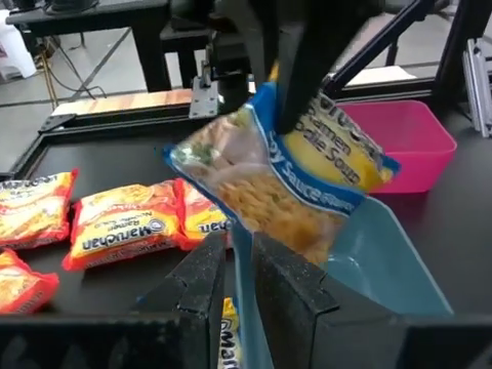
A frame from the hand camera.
**Find the left/right offset of the blue-and-yellow noodle packet at (286, 174) relative to the tips of the gripper. Report lengths in m.**
0.033 m right

**Distance from the jaw tips to the blue-and-yellow noodle packet at (286, 174) along the approach axis, in m?**
0.077 m

